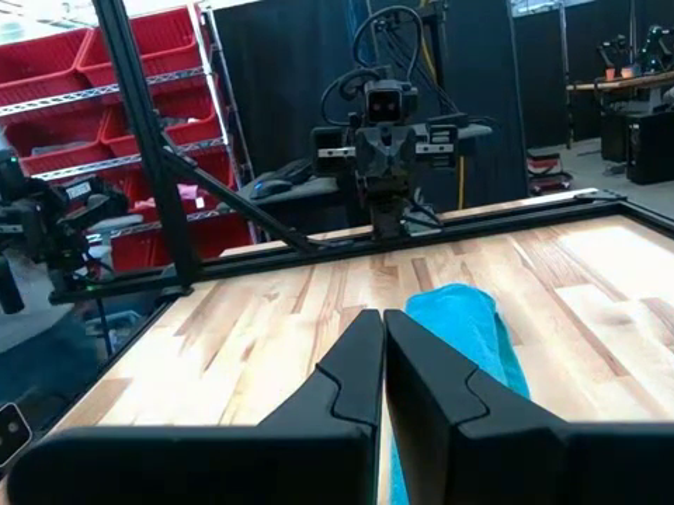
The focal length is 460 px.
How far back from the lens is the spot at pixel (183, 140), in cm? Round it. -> Its depth is about 241 cm.
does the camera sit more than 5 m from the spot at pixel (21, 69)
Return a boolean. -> False
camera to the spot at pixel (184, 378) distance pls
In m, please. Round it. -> Looks like 0.49 m.
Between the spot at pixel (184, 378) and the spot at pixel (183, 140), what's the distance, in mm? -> My estimate is 2154 mm.
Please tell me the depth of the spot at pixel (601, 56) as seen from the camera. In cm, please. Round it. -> About 382 cm.
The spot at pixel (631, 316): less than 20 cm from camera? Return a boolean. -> False
